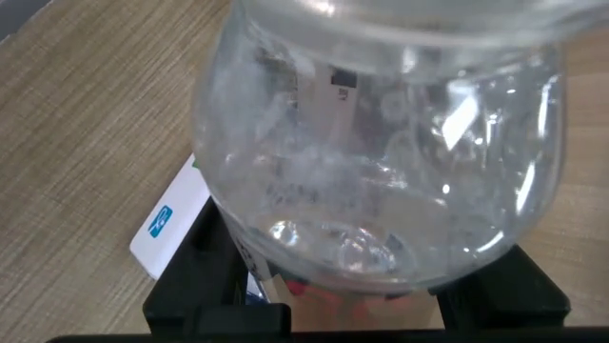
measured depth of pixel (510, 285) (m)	0.07
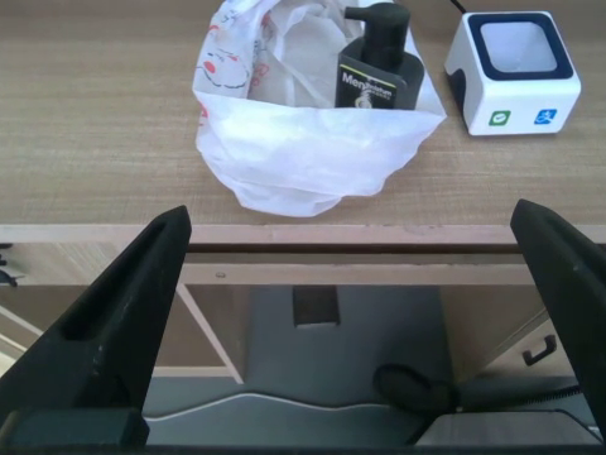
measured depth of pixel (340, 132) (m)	0.31
